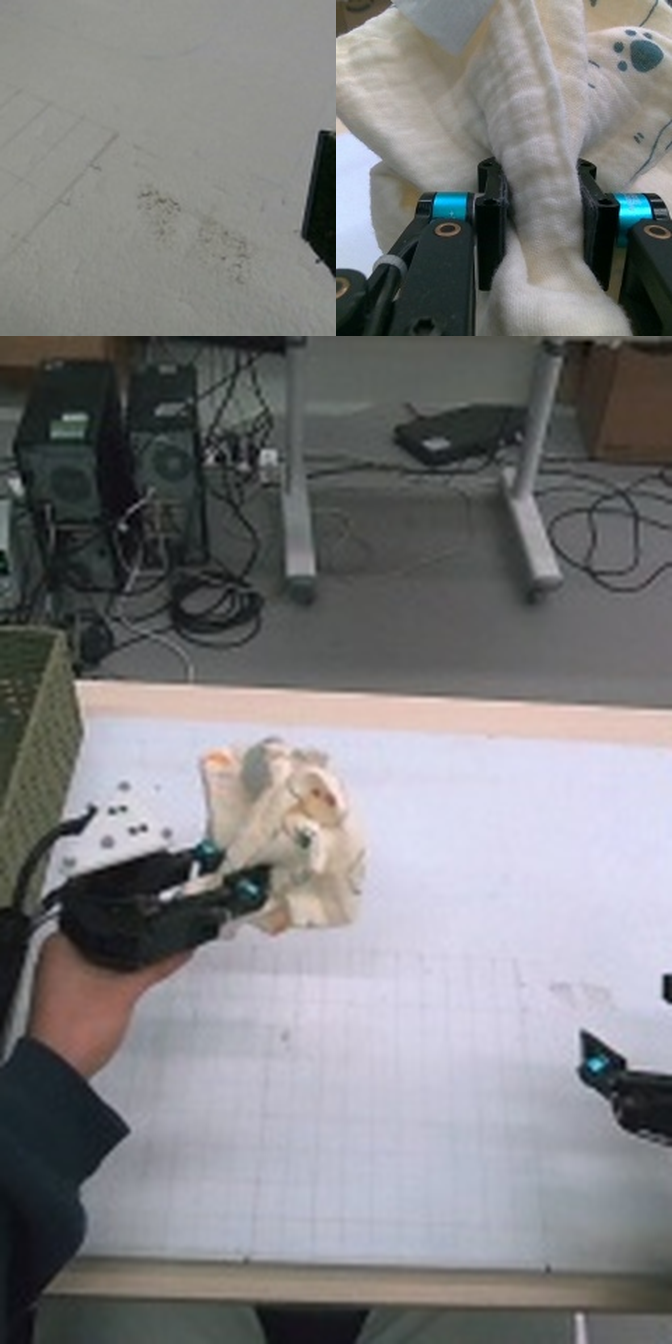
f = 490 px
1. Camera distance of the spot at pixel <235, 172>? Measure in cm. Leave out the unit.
22.4
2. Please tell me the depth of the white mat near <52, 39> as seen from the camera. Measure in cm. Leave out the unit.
27.8
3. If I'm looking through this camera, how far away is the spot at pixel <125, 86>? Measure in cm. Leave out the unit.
25.6
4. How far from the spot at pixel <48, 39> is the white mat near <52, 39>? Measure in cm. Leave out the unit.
0.3
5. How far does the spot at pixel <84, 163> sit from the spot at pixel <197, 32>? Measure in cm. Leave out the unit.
12.6
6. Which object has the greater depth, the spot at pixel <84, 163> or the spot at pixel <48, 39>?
spot at pixel <48, 39>
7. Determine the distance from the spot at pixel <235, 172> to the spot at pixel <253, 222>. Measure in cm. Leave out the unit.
2.6
